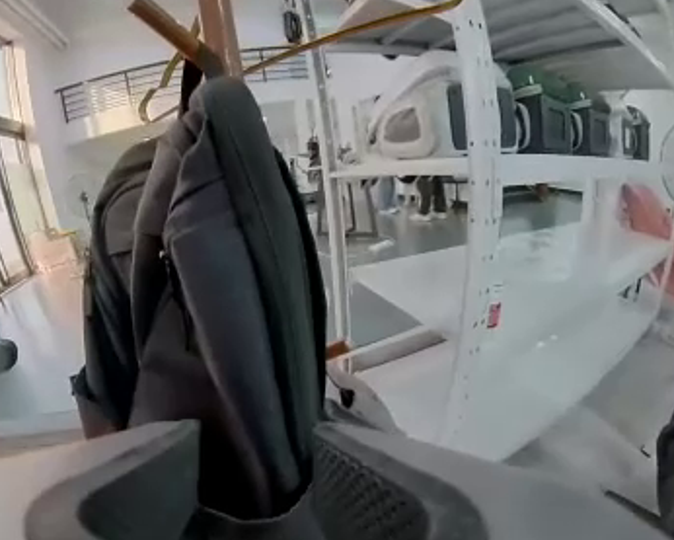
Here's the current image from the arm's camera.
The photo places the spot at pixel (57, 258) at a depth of 326.0 centimeters.
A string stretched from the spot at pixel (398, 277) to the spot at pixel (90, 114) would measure 631.9 centimeters.
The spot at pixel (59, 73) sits 343.8 centimeters from the camera.
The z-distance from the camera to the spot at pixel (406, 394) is 111.5 centimeters.
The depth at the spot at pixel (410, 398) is 109.4 centimeters.
